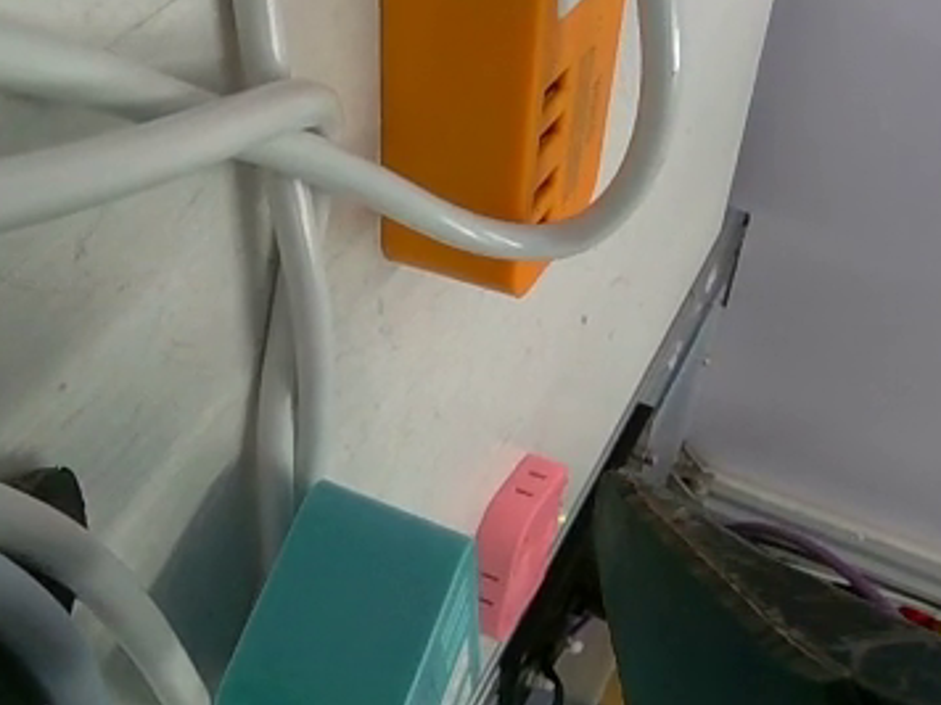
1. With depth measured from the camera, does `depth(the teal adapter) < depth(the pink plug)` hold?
Yes
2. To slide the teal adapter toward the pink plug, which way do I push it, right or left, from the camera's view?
Right
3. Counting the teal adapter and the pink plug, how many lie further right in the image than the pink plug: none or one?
None
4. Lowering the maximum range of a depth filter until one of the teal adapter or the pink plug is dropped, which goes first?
The pink plug
